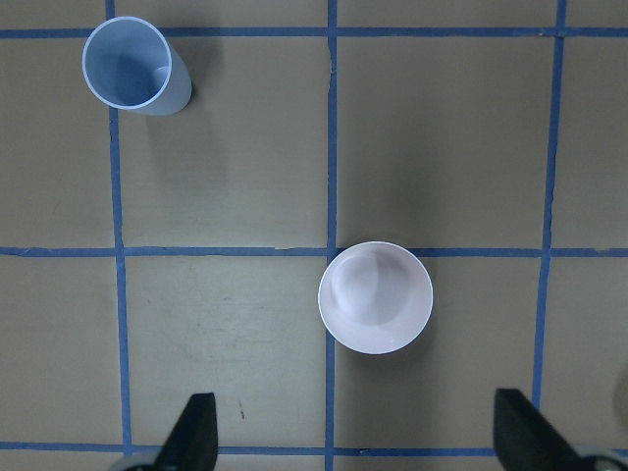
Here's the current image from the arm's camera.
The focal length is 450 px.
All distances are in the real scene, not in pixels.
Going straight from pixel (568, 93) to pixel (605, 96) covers 41 mm.
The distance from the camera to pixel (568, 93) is 490 mm.
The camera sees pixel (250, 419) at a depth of 535 mm.
